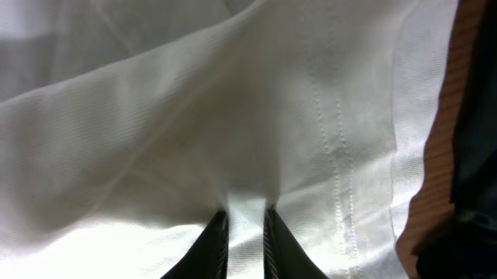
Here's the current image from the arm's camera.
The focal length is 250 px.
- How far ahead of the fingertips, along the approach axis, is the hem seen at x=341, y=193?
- Approximately 7 millimetres
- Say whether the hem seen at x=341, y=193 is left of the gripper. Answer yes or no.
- No
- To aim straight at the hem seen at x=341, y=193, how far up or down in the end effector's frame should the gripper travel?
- 12 millimetres up
